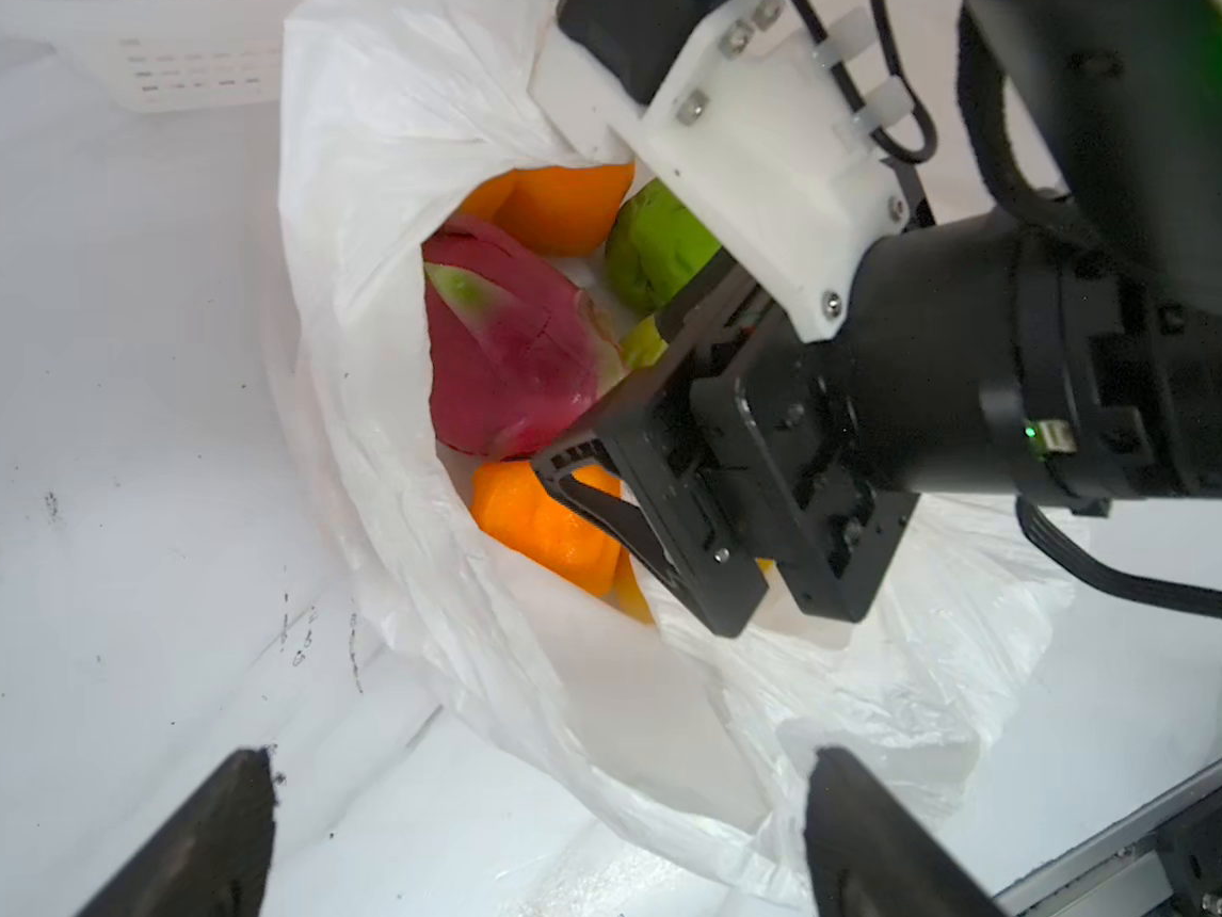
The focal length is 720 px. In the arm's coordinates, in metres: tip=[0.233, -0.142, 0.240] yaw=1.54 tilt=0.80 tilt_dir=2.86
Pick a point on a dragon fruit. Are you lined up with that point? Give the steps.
Dragon fruit: at (501, 338)
Going straight down, the gripper lands at: (399, 679)
Error right in the image: about 0.026 m
Error up in the image: about 0.120 m
Image right, in the arm's axes = (cos(yaw), sin(yaw)) = (cos(1.54), sin(1.54)) = (0.031, 1.000)
Image up, in the arm's axes = (-sin(yaw), cos(yaw)) = (-1.000, 0.031)
Move = error right * image right + error up * image up = 0.026 * (0.031, 1.000) + 0.120 * (-1.000, 0.031) = (-0.119, 0.030) m
New position = tip + move = (0.233, -0.142) + (-0.119, 0.030) = (0.114, -0.112) m
Distance to move = sqrt((-0.119)^2 + 0.030^2) = 0.123 m
Lined up (within 0.02 m)? 0.123 >= 0.02, so no
